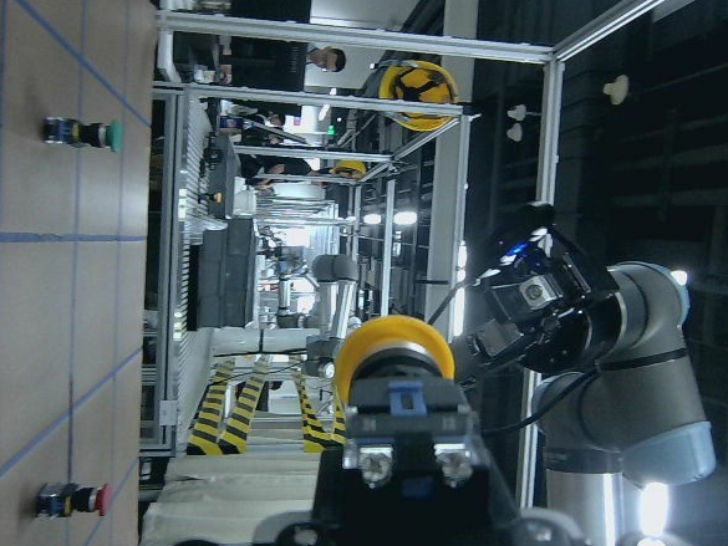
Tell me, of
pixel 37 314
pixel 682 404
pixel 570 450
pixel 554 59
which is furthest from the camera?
pixel 554 59

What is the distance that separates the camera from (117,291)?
3.336 feet

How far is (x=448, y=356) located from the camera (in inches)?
8.10

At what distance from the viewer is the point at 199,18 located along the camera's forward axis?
4.101ft

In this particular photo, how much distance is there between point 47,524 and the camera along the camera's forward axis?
0.696 m

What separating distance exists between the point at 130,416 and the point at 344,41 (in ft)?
3.082

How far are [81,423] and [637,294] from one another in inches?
29.57

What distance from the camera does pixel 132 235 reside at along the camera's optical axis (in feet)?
3.639

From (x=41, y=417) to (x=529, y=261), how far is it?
57.5 centimetres

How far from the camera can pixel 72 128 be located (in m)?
0.713

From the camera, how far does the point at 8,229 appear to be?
1.885ft

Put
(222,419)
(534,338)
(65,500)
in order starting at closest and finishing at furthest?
(534,338), (65,500), (222,419)

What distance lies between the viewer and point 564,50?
4.329 feet

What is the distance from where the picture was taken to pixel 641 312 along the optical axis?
473mm

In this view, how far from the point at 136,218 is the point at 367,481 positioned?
110.9 cm

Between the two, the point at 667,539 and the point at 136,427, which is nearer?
the point at 667,539

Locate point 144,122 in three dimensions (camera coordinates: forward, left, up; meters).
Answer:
(1.171, 0.440, 0.303)

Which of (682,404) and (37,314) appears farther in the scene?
(37,314)

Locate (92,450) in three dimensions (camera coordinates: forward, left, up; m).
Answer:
(0.893, 0.416, -0.273)

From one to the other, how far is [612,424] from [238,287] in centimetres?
164.2

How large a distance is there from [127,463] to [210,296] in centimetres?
93.4

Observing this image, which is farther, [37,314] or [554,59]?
[554,59]

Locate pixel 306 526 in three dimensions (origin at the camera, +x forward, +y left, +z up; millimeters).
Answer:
(108, 11, -47)
